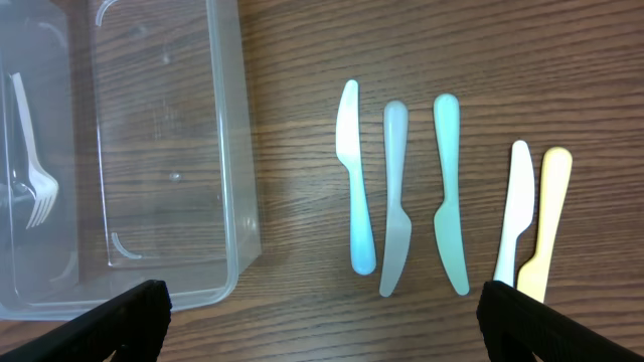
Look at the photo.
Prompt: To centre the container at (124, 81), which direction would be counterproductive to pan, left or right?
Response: right

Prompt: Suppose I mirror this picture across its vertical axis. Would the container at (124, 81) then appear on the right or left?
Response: right

